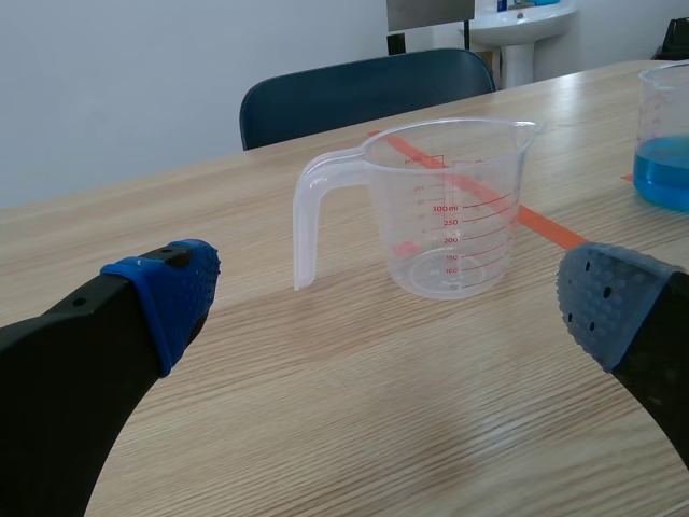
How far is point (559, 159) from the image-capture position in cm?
41.0

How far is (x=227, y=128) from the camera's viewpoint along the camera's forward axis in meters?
1.487

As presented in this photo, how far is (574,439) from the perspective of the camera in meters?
0.163

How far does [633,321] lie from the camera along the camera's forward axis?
0.272 ft

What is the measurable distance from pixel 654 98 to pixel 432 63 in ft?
1.749

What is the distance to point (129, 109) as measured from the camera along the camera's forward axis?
4.134ft

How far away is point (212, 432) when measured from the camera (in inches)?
7.57

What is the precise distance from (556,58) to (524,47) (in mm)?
176

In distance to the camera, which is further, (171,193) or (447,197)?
(171,193)

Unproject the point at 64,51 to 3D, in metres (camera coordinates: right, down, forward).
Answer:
(-0.758, -0.574, 1.118)

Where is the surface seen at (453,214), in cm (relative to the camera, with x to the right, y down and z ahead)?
(5.2, -2.6, 21.1)

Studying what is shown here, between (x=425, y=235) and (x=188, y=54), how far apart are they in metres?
1.394

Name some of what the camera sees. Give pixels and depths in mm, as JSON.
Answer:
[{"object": "empty cup", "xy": [448, 210], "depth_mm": 209}]

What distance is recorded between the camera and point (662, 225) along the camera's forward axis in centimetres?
28.3

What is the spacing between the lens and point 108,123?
1233mm

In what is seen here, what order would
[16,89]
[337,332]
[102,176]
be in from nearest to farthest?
[337,332] → [16,89] → [102,176]

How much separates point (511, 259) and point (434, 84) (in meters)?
0.557

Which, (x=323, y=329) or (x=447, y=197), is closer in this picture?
(x=447, y=197)
